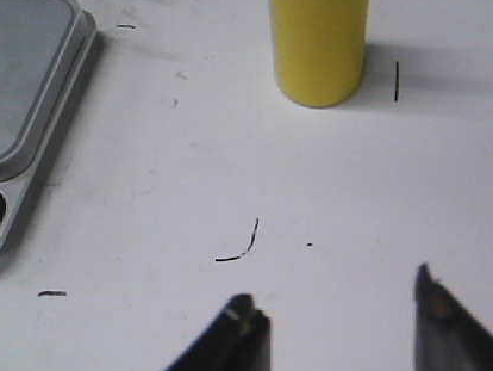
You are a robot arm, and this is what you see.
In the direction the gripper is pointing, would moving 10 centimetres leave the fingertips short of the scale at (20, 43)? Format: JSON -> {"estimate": true}
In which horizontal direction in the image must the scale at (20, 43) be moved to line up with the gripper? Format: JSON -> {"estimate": "right"}
